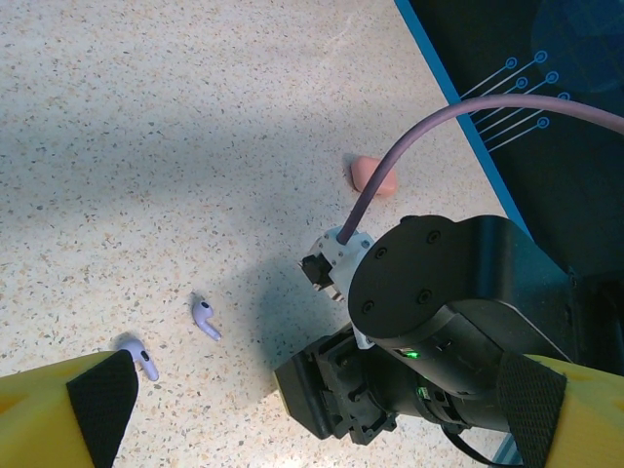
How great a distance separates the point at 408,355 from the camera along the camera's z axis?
5.55 inches

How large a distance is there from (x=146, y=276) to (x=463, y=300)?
22.8 cm

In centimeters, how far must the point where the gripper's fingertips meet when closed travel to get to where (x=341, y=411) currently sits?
15.5

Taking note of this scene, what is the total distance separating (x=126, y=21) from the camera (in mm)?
335

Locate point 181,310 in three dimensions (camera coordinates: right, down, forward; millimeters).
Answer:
(-97, 57, 282)

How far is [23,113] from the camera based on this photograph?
0.868ft

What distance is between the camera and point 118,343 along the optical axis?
0.251 m

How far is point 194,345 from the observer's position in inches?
10.98

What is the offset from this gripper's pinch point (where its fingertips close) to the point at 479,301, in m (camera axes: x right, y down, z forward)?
(0.052, -0.013, 0.027)

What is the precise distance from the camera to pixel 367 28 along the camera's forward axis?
1.858ft

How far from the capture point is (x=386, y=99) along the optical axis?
20.90 inches

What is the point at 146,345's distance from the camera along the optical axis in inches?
10.27

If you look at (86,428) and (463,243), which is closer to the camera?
(86,428)

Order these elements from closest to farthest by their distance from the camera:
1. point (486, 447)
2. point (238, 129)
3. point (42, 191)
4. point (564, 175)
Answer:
point (42, 191) → point (238, 129) → point (486, 447) → point (564, 175)

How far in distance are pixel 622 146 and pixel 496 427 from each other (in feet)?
1.837

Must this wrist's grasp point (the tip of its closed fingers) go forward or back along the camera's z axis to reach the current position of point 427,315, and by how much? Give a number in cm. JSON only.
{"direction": "forward", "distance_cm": 3.7}

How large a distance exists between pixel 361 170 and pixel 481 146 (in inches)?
13.88

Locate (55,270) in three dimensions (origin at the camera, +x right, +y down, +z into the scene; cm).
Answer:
(-16.7, 2.4, 24.5)

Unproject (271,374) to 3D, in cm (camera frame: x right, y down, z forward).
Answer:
(-3.3, 11.4, 30.5)

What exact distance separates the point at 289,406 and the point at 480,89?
622mm

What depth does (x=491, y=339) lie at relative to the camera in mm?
135

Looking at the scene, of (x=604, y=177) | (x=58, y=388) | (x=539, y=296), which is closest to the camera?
(x=58, y=388)

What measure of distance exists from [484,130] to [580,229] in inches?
9.01

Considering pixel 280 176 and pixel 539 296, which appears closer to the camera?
pixel 539 296

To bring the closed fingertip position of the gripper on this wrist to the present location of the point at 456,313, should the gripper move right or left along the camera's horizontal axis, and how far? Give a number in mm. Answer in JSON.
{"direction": "right", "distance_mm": 48}

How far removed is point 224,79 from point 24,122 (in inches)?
7.05
